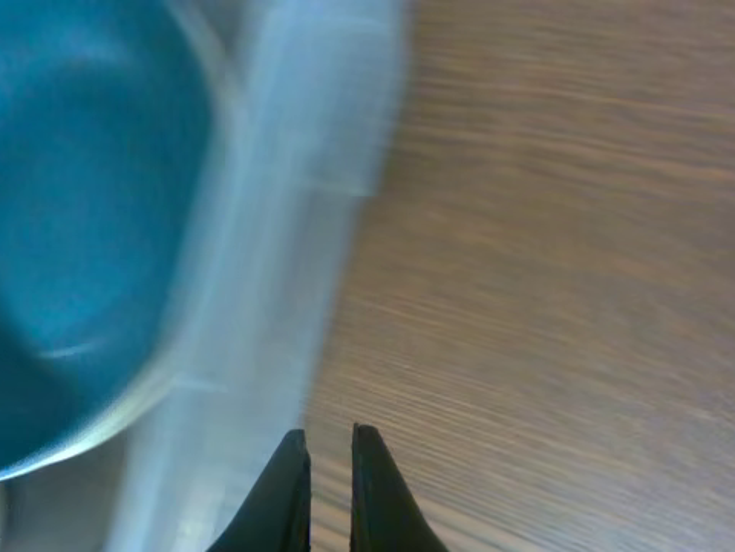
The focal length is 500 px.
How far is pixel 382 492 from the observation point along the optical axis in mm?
69

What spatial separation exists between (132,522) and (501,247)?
0.686ft

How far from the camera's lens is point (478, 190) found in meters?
0.213

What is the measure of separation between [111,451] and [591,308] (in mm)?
225

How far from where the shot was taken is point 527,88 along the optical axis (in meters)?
0.215

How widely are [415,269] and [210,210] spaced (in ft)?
0.314

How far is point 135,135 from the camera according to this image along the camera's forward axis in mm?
218

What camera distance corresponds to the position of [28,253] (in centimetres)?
22.3

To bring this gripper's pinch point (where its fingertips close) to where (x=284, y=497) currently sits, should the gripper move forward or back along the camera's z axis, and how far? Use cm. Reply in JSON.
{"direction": "back", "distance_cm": 2.7}

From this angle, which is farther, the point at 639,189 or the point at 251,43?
the point at 251,43

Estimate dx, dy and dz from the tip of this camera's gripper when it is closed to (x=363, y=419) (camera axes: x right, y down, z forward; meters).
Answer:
(0.008, 0.026, 0.116)

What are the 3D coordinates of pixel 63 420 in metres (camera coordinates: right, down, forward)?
(-0.124, 0.059, 0.190)

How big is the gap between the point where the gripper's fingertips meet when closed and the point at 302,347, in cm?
12.6

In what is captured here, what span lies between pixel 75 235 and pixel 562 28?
9.21 inches

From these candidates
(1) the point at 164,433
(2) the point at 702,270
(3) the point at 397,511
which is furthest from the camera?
(1) the point at 164,433

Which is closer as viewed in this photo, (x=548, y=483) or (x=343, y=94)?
(x=548, y=483)

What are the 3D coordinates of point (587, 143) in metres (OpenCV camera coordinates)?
(0.087, -0.053, 0.207)

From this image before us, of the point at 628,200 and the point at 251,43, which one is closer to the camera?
the point at 628,200

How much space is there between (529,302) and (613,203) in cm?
5.0

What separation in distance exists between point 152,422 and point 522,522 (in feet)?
0.545

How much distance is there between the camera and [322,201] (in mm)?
224

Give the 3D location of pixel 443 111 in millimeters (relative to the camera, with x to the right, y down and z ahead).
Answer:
(32, -72, 220)

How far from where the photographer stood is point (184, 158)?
213mm

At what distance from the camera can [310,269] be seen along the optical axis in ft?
0.728

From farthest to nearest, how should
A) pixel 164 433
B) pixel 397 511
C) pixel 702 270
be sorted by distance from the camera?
1. pixel 164 433
2. pixel 702 270
3. pixel 397 511

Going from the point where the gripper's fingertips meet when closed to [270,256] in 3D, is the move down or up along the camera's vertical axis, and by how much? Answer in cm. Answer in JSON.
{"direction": "up", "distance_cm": 4.3}

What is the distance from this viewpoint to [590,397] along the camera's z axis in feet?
0.642
